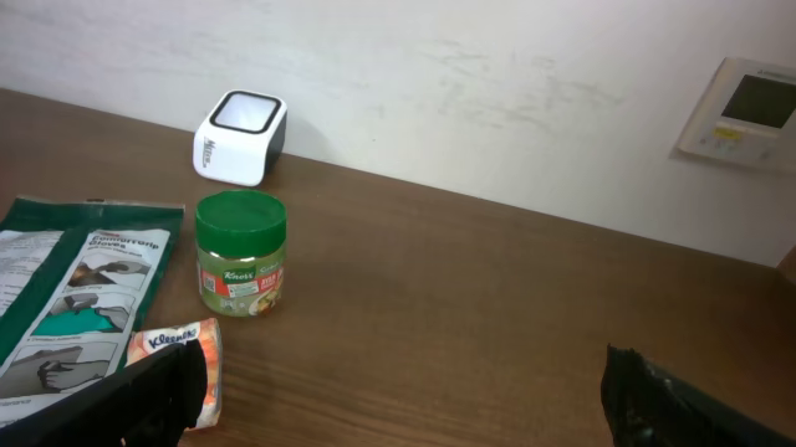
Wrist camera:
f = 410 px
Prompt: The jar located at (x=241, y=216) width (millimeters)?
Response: Roughly 62mm.

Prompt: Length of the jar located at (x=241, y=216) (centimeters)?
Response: 10.0cm end to end.

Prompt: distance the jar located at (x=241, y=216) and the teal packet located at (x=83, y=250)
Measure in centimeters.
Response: It comes to 15.2cm.

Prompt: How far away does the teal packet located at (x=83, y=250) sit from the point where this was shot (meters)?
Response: About 0.334m.

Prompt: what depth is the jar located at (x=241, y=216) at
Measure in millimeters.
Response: Looks like 302mm.

